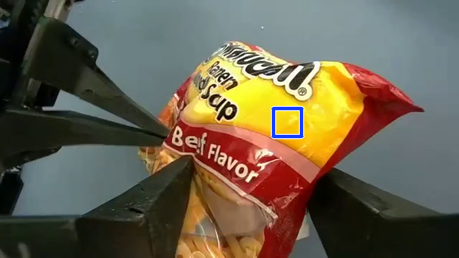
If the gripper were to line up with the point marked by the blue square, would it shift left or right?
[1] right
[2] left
[1] right
